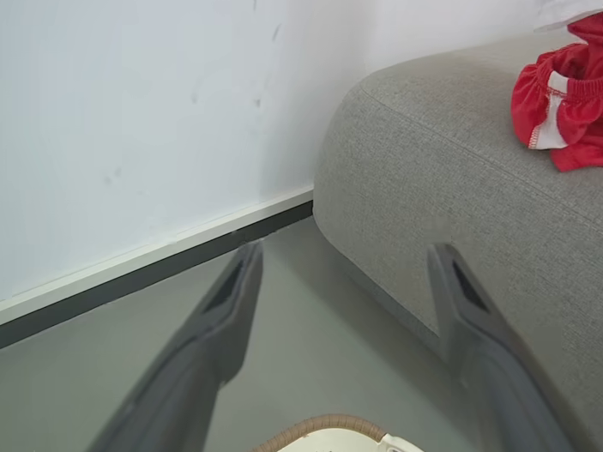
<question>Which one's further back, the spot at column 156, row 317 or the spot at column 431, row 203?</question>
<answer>spot at column 156, row 317</answer>
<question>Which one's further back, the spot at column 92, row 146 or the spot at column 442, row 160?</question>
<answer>spot at column 92, row 146</answer>
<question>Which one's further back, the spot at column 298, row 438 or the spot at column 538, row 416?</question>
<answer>spot at column 298, row 438</answer>
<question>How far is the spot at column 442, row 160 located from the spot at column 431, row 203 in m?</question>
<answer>0.046</answer>
